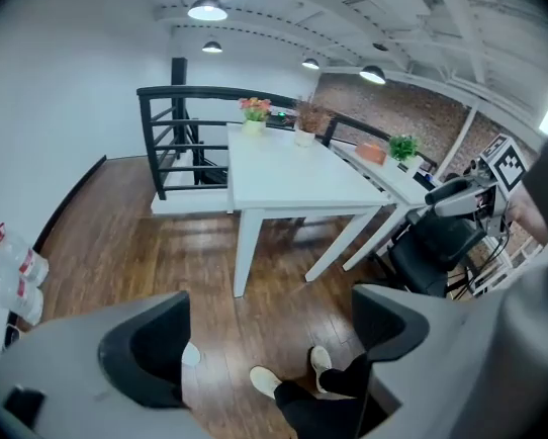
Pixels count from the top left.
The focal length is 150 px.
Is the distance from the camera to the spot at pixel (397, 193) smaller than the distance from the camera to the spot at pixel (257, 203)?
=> no
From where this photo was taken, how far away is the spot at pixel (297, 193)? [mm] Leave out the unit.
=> 450
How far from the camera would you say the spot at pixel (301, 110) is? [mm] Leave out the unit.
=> 660
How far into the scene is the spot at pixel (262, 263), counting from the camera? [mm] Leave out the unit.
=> 1157
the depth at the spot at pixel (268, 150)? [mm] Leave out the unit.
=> 659
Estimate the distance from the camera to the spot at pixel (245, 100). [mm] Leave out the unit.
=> 647
